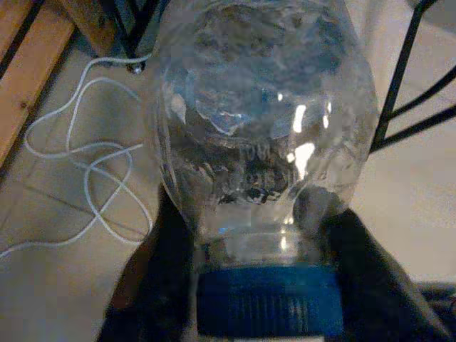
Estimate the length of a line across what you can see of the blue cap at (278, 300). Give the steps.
Physical size ~ 3.0 cm
Edge pixels: (197, 302), (340, 300)
Apparent size = sqrt((340 - 197)**2 + (302 - 300)**2) = 143 px
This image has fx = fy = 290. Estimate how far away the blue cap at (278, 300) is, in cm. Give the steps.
Depth = focal length * physical size / apparent size = 290 * 3.0 / 143 = 6.1 cm
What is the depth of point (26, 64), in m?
0.533
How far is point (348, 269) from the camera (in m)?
0.062
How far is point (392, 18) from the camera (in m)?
0.651
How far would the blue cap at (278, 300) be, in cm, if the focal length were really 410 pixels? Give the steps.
Depth = focal length * physical size / apparent size = 410 * 3.0 / 143 = 8.6 cm
